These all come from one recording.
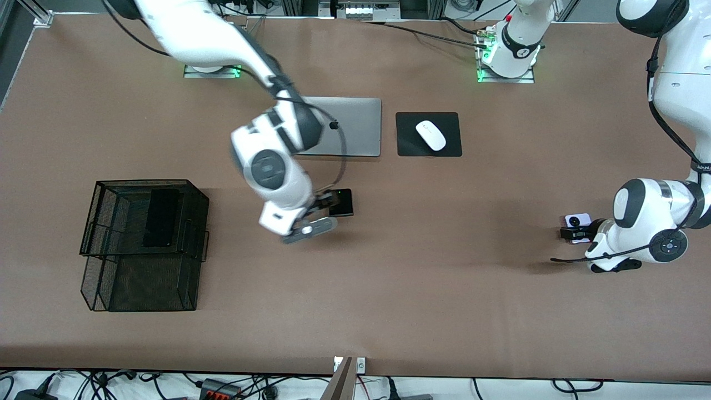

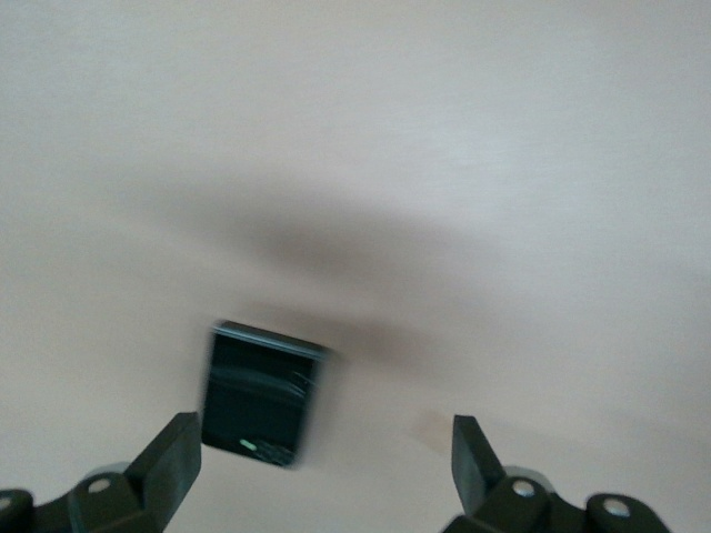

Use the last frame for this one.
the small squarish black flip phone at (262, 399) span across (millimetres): 69
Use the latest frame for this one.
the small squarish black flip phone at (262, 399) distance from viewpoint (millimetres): 271
